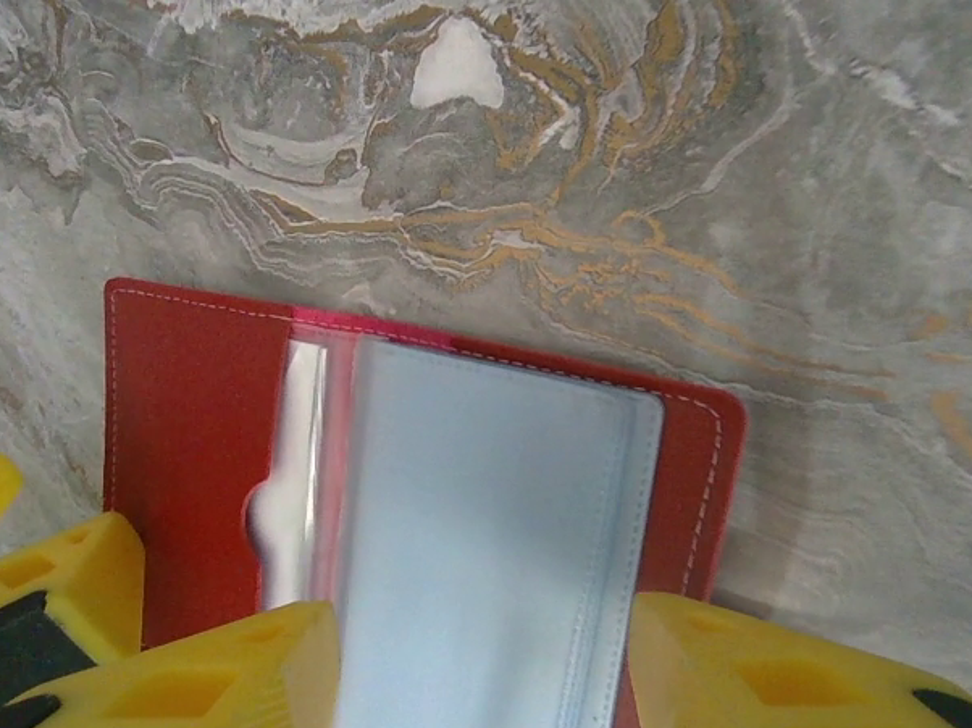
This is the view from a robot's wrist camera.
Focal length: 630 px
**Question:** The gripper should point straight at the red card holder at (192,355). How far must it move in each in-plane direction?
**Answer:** 7.3 centimetres left; 1.1 centimetres up

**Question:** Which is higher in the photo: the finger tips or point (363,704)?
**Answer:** the finger tips

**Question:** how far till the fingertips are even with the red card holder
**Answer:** 7.9 centimetres

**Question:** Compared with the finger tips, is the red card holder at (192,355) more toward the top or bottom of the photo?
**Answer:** top

